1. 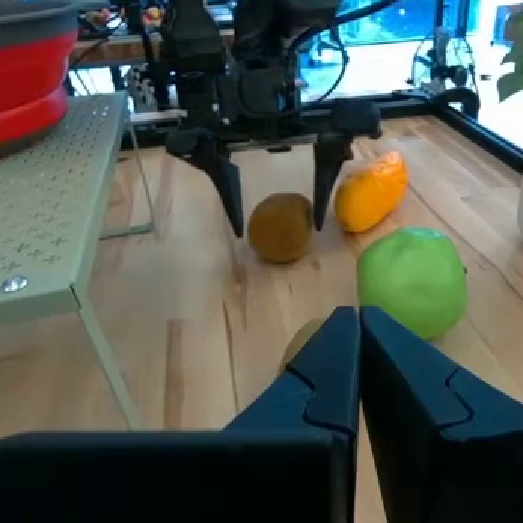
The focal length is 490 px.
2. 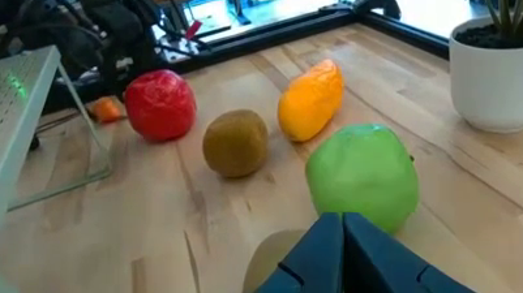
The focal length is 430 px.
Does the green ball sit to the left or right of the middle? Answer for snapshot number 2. Right
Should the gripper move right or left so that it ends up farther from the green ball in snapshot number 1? Left
